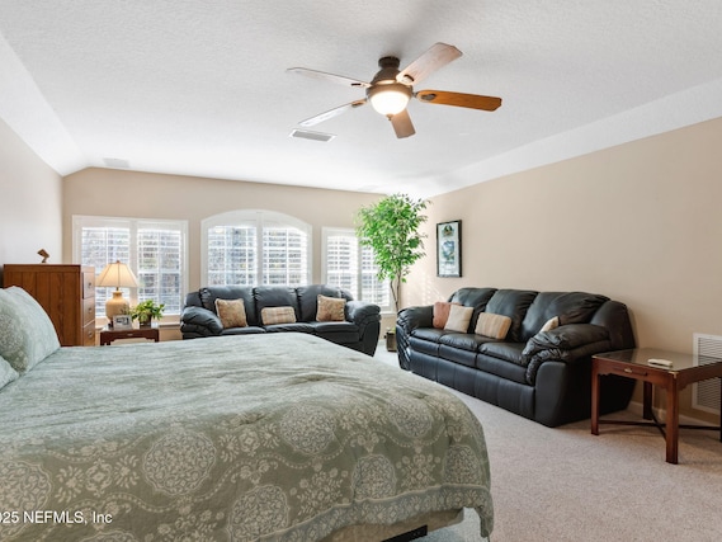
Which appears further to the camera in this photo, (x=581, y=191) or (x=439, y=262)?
(x=439, y=262)

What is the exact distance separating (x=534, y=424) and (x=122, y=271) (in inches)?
183

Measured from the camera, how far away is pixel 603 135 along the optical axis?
4.03 meters

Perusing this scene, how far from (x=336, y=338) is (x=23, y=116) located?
395cm

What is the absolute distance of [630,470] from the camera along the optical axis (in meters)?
2.66

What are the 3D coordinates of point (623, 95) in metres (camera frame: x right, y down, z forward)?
(2.11, -1.40, 3.35)

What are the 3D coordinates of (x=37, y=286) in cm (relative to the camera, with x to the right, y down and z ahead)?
(-271, 13, 372)

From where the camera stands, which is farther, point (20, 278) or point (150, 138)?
point (150, 138)

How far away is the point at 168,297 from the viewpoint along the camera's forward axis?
614cm

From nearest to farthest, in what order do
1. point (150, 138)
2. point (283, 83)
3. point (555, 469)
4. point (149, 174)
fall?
1. point (555, 469)
2. point (283, 83)
3. point (150, 138)
4. point (149, 174)

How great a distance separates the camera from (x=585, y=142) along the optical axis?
13.9ft

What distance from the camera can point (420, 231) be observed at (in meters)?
6.99

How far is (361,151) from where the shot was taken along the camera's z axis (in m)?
5.00

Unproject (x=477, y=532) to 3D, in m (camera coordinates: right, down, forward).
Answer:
(0.57, 1.28, 2.08)

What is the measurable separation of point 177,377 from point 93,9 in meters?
2.00

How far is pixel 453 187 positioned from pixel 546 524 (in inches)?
189

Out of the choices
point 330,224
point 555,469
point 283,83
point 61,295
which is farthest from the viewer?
point 330,224

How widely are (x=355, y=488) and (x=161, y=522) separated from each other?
24.6 inches

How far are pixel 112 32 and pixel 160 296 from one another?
13.6 ft

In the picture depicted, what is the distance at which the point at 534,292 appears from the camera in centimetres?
471

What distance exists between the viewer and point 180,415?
1.51 meters

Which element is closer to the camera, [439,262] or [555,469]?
[555,469]

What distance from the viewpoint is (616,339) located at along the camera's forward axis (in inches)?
145
